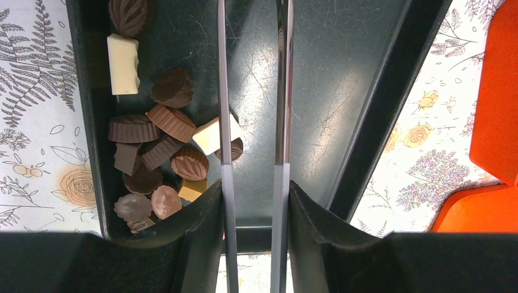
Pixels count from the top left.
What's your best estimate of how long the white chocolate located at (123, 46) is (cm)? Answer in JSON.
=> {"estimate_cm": 3.6}
